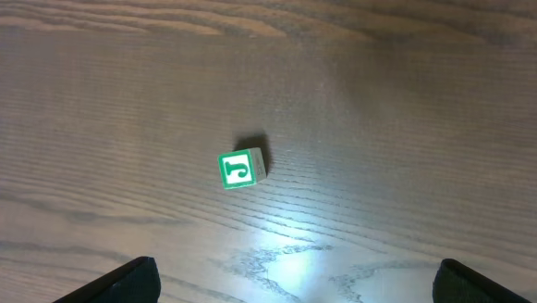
(1) What distance is the green block from the camera at, in cm?
Solution: Approx. 24.5 centimetres.
